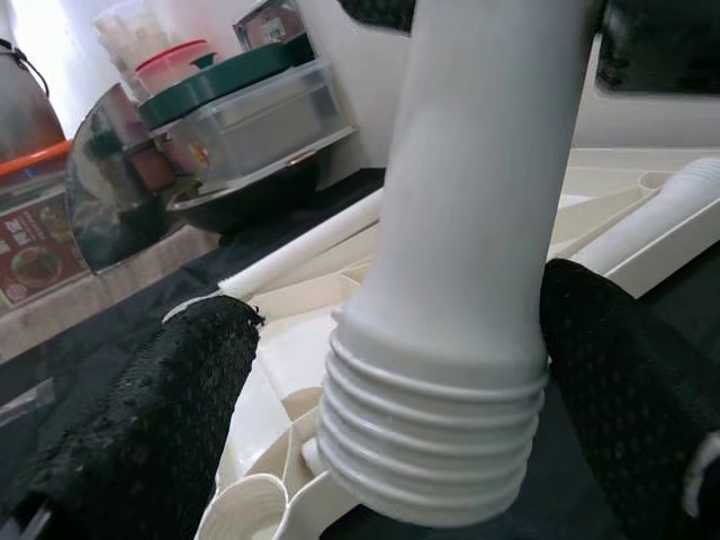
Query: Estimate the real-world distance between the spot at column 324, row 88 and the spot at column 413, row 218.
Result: Around 32.9 in.
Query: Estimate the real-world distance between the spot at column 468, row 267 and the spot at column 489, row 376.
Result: Around 0.7 in.
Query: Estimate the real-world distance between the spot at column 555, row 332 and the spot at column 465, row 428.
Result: Around 1.1 in.
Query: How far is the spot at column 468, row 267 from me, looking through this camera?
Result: Looks like 3.0 in.
